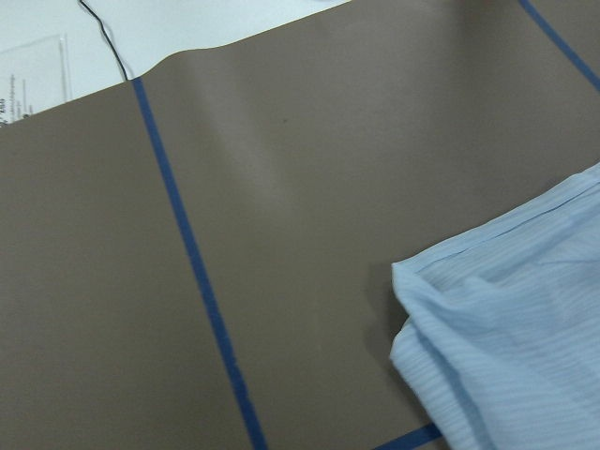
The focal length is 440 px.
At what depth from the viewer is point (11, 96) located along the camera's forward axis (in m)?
0.593

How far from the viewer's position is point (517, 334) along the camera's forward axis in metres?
0.314

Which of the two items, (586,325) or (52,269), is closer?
(586,325)

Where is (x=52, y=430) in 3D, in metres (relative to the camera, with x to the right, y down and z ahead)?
(-0.183, 0.149, 0.319)

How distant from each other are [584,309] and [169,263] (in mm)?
319

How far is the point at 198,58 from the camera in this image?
0.447 m

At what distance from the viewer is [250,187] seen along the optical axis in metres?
0.384

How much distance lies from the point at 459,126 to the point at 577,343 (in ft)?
0.656

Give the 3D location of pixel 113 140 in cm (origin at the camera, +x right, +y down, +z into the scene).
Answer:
(-17.9, -8.4, 41.9)

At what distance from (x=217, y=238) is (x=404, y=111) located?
0.206m

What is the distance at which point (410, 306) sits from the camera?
325 mm

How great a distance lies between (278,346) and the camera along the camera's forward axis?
1.073ft

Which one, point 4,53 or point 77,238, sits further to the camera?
point 4,53

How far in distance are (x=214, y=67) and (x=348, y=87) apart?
0.454 ft

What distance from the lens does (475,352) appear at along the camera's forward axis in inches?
12.26

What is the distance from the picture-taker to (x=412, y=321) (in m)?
0.322

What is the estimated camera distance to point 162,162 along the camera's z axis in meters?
0.404

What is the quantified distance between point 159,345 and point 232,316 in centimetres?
5.9

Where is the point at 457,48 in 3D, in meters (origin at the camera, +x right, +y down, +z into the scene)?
(0.154, -0.176, 0.427)

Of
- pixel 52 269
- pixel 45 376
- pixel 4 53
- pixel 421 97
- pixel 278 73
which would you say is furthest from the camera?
pixel 4 53

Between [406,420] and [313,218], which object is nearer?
[406,420]

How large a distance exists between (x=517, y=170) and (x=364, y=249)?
0.488ft

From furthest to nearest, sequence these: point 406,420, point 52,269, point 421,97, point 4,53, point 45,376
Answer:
point 4,53 > point 421,97 > point 52,269 > point 45,376 > point 406,420
